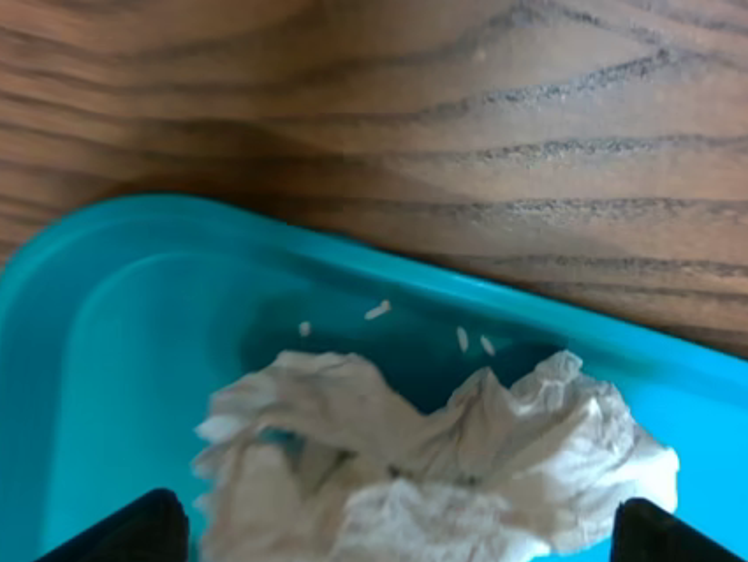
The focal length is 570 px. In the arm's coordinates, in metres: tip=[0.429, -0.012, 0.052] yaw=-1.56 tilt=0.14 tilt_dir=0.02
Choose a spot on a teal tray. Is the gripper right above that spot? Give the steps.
Teal tray: pixel (155, 298)
Where the gripper would land: (396, 480)
Offset right in the image ≈ -0.059 m
Offset up in the image ≈ 0.023 m
Image right, in the arm's axes = (cos(yaw), sin(yaw)) = (cos(-1.56), sin(-1.56)) = (0.011, -1.000)
Image up, in the arm's axes = (-sin(yaw), cos(yaw)) = (1.000, 0.011)
Move = offset right · image right + offset up · image up = -0.059 · (0.011, -1.000) + 0.023 · (1.000, 0.011) = (0.022, 0.059) m
Goal = tip + move = (0.429, -0.012) + (0.022, 0.059) = (0.451, 0.047) m
Distance to move = √(0.022² + 0.059²) = 0.063 m
Lined up (within 0.02 m)? 0.063 ≥ 0.02, so no
